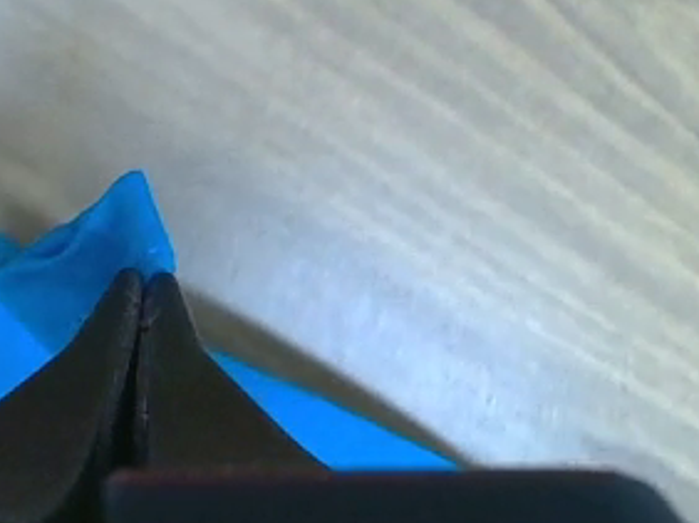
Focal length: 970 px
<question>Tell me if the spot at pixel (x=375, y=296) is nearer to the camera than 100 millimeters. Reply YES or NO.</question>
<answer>NO</answer>
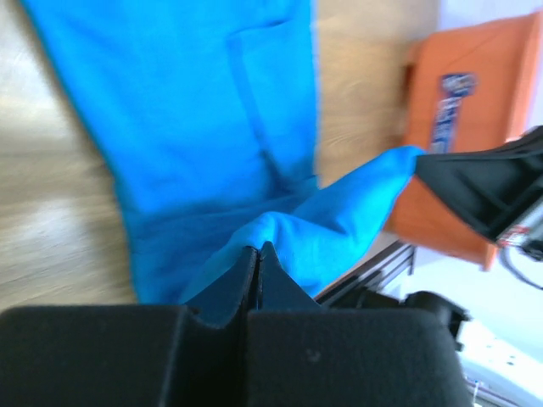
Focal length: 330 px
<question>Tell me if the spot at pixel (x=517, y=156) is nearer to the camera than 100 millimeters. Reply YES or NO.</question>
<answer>NO</answer>
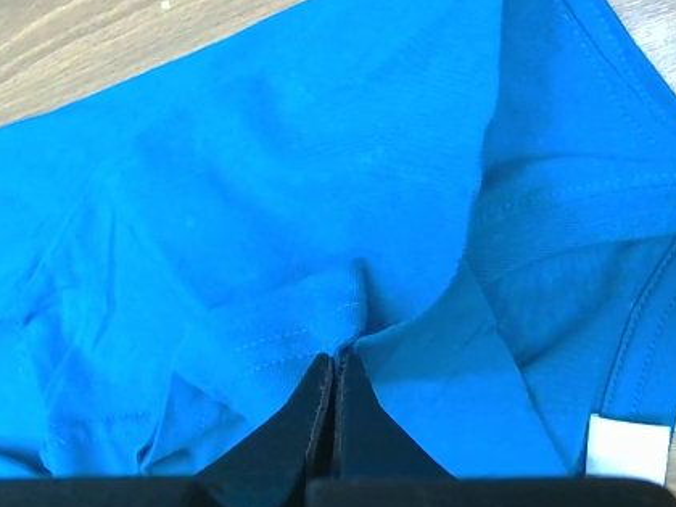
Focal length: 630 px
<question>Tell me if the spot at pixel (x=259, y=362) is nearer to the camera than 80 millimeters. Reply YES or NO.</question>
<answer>NO</answer>
